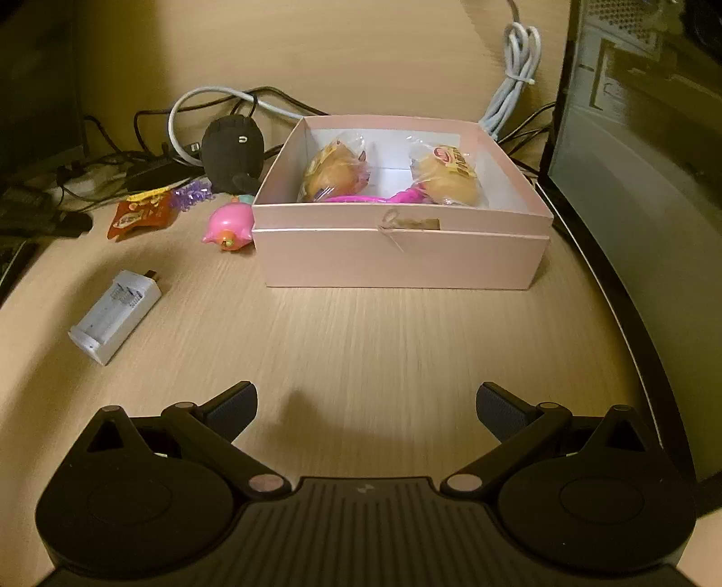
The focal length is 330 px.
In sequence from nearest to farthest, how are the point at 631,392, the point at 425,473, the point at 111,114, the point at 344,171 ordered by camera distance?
the point at 425,473, the point at 631,392, the point at 344,171, the point at 111,114

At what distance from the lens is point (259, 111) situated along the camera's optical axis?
370 millimetres

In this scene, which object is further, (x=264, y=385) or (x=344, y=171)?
(x=344, y=171)

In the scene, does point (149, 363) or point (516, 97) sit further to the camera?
point (516, 97)

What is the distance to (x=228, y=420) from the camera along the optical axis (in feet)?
0.324

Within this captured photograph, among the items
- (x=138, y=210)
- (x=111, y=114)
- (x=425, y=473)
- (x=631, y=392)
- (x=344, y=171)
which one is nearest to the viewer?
(x=425, y=473)

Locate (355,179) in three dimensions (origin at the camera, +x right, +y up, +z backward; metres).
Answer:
(-0.007, 0.110, -0.280)

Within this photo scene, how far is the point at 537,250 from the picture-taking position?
21.0cm

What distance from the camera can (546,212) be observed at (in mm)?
198

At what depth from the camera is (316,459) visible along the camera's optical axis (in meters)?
0.157

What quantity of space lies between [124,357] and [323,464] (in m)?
0.161

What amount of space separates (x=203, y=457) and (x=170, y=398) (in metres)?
0.142

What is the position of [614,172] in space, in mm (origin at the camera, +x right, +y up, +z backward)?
(193, 104, -194)

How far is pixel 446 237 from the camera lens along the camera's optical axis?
0.675 ft

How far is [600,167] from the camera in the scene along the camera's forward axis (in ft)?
0.699

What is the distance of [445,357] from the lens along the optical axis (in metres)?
0.200

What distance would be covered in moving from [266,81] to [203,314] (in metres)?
0.310

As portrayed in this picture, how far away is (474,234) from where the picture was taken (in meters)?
0.203

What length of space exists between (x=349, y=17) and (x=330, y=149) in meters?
0.186

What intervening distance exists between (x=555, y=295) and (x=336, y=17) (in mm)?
370

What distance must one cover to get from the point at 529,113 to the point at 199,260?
397mm

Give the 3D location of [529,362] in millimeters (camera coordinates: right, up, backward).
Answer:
(104, -35, -195)

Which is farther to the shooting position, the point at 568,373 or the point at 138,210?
the point at 138,210
